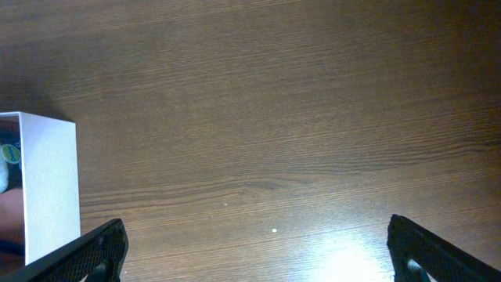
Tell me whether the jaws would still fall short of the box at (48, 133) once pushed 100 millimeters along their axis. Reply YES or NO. YES
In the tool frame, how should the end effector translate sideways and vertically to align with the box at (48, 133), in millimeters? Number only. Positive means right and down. [-250, 51]
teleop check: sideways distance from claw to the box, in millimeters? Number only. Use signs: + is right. -250
